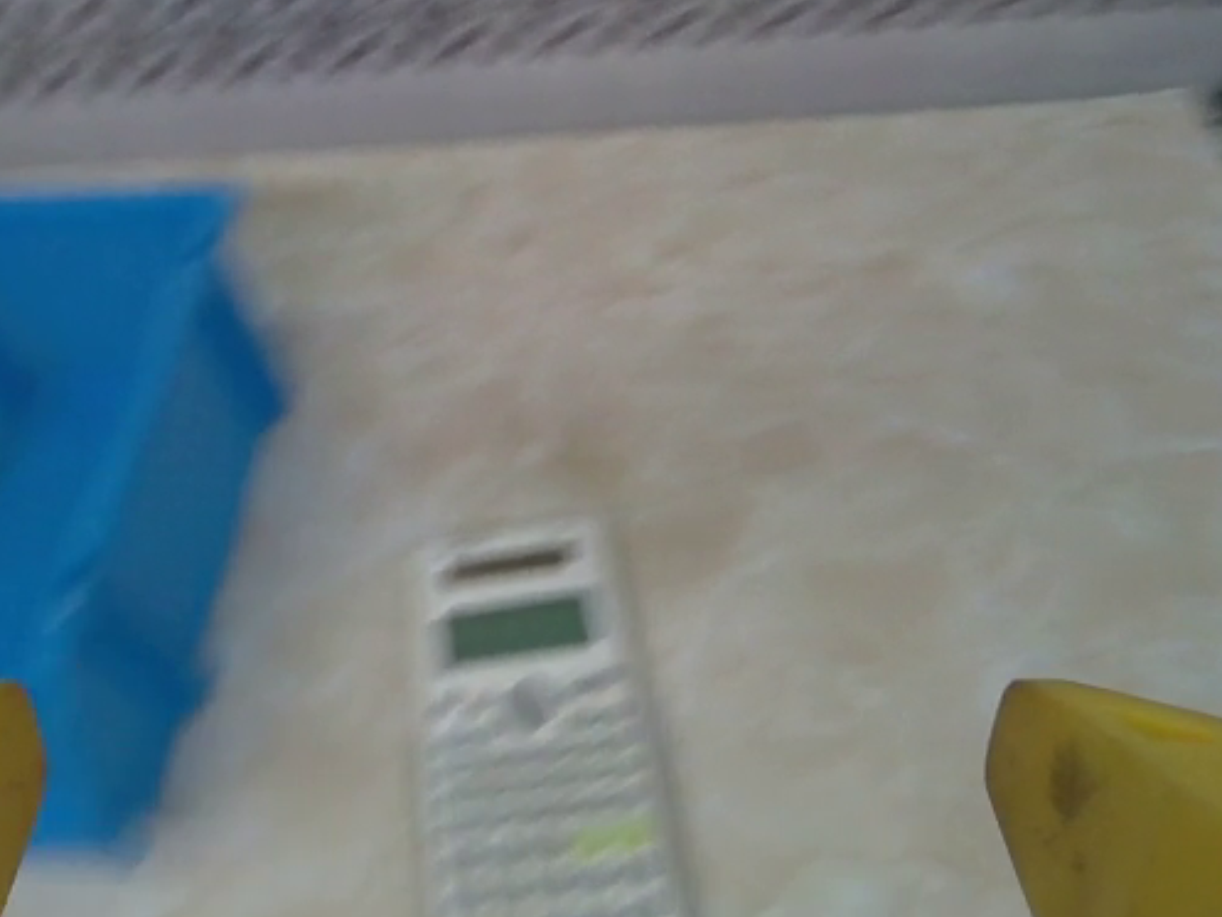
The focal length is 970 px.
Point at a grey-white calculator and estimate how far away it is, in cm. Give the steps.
Pixel: (544, 795)
Opposite edges: (422, 752), (652, 729)
Apparent size = sqrt((652 - 422)^2 + (752 - 729)^2) = 231 px
Actual size ≈ 8.2 cm
Depth = focal length * actual size / apparent size = 970 * 8.2 / 231 = 34.4 cm
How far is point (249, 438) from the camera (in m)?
0.43
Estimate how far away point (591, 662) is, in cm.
35.5
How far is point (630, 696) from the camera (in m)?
0.34
